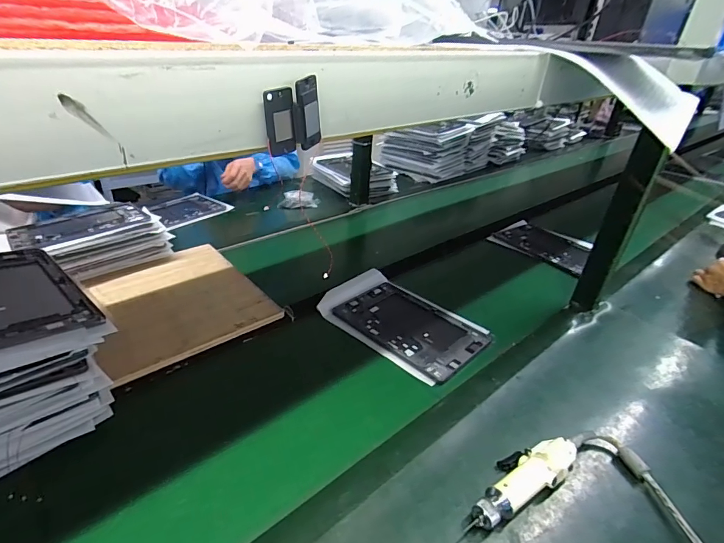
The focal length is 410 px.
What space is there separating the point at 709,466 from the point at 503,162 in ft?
4.375

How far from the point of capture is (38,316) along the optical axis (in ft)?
1.454

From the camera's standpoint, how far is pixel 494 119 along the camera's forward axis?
1.532 meters

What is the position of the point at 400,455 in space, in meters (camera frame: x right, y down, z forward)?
(0.047, 0.236, 0.529)

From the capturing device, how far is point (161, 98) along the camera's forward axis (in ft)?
0.614

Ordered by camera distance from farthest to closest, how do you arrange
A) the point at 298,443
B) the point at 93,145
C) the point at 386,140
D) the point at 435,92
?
the point at 386,140 → the point at 298,443 → the point at 435,92 → the point at 93,145

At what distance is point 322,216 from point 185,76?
1067mm

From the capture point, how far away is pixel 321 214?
1255mm

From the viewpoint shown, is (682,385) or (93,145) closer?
(93,145)

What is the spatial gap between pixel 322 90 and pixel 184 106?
85mm

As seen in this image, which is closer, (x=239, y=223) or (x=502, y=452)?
(x=502, y=452)

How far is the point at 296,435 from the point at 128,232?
55.8 cm

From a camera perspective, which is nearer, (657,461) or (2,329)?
(2,329)

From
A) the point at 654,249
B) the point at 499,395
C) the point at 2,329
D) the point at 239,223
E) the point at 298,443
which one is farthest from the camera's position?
the point at 239,223

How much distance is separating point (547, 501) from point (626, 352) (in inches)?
15.64

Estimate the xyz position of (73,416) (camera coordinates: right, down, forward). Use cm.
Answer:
(-35.6, 17.8, 46.8)

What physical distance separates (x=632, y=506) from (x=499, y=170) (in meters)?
1.419

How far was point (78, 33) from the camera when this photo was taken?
226 mm

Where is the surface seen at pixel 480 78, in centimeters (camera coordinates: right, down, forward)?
(9.7, -16.1, 34.7)

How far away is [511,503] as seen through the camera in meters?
0.471

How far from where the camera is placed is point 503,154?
5.556ft

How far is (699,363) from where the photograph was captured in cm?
78.2

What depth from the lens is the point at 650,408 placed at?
2.194 ft
